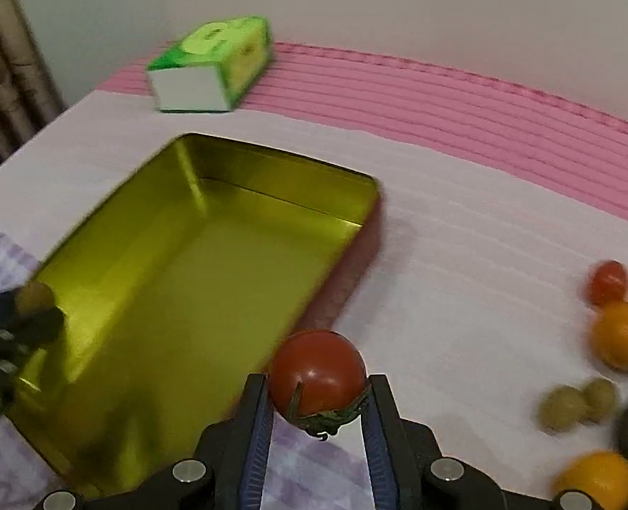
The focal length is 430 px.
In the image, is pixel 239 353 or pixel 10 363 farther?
pixel 239 353

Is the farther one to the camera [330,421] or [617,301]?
[617,301]

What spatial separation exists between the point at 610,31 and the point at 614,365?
0.321 m

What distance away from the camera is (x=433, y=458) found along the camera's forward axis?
83mm

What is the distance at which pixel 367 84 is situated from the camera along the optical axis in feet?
1.426

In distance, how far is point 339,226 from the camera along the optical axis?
0.988ft

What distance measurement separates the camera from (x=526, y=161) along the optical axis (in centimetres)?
32.9

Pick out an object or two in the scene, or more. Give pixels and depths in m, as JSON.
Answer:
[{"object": "red tomato", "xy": [316, 372], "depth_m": 0.107}, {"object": "table", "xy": [459, 249], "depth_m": 0.279}]

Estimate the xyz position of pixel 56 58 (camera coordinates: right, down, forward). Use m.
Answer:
(-0.630, -0.491, 0.855)

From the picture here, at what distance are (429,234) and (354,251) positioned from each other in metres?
0.077

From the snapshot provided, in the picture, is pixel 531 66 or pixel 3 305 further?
pixel 531 66

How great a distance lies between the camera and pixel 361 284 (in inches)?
10.65

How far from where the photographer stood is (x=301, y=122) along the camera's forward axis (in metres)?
0.401

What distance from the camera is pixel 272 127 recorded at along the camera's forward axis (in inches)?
15.81

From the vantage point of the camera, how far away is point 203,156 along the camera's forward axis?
335mm

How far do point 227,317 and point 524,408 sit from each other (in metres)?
0.183

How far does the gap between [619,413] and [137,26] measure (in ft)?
2.713

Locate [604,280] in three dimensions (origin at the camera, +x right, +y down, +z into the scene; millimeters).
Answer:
(177, 13, 223)
